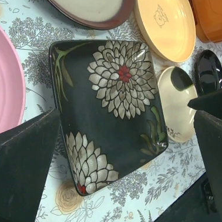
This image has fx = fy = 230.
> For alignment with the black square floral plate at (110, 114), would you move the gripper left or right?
Left
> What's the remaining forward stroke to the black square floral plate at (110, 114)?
Around 10.4cm
